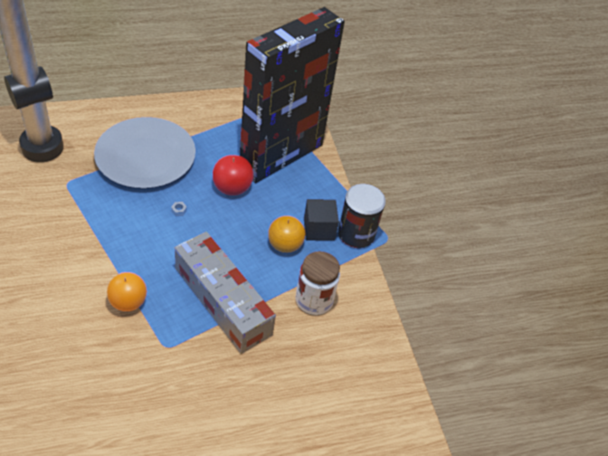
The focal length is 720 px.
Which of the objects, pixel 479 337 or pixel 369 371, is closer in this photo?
pixel 369 371

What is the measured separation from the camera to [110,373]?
1.18 metres

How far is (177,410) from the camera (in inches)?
45.20

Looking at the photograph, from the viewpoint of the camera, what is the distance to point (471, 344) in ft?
6.89

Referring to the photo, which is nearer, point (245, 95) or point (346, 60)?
point (245, 95)

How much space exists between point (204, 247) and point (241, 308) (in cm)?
14.3

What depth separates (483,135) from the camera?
8.804 ft

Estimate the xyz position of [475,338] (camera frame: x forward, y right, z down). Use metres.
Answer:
(2.112, 0.495, 0.320)

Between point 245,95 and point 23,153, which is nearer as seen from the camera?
point 245,95

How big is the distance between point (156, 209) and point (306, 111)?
0.35 m

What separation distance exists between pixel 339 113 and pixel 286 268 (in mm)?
1426

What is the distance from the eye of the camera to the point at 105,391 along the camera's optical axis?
1.15m

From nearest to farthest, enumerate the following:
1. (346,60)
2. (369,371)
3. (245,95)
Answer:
(369,371) → (245,95) → (346,60)

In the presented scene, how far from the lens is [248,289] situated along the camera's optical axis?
1.23 m

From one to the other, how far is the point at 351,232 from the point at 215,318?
30.6 cm

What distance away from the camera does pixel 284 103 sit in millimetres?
1362

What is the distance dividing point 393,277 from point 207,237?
1.04 metres

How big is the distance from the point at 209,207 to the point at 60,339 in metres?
0.39

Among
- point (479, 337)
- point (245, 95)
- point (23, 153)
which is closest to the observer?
point (245, 95)

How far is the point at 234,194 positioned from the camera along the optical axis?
4.665 feet

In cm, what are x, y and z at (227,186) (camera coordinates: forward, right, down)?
(140.4, -14.9, -8.0)

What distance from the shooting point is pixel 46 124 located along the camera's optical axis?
1.41 meters

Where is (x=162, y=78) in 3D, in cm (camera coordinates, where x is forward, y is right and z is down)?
(269.8, -53.2, -56.3)
